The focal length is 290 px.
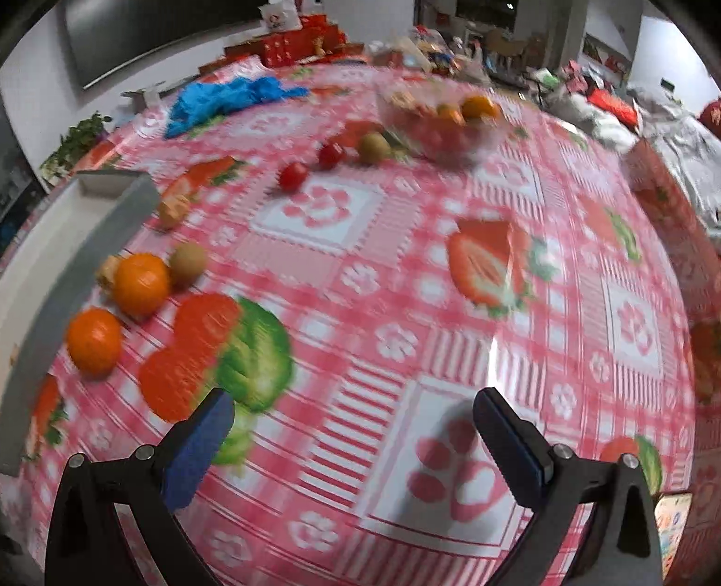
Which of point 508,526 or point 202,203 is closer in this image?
point 508,526

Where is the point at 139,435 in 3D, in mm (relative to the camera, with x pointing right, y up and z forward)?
(-112, -70, 99)

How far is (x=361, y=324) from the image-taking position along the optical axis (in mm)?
138

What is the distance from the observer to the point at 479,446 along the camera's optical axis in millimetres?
104

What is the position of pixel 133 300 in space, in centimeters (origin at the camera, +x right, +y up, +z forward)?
(-12.2, -0.2, 11.9)

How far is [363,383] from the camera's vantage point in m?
0.12

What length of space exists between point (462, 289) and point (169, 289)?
165mm

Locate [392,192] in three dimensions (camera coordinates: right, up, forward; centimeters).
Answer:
(2.3, 7.2, 19.6)

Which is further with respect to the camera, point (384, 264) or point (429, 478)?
point (384, 264)

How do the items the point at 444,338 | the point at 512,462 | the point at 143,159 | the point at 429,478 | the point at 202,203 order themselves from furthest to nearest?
the point at 143,159 > the point at 202,203 > the point at 444,338 > the point at 429,478 > the point at 512,462

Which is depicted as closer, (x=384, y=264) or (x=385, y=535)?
(x=385, y=535)

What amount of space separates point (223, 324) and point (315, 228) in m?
0.08

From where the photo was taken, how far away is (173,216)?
16.8 centimetres

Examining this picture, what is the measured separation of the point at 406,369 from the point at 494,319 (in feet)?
0.18

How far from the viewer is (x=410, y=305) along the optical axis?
0.14m

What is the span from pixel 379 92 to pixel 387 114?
0.89 inches

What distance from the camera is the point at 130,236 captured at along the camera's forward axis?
0.17 metres

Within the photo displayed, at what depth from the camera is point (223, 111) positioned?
30.6cm

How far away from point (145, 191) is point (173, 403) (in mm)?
169

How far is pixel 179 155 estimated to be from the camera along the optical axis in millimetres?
249

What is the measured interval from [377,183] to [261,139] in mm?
144

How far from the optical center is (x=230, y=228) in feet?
0.58

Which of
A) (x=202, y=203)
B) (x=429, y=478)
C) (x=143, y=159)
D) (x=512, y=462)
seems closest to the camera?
(x=512, y=462)
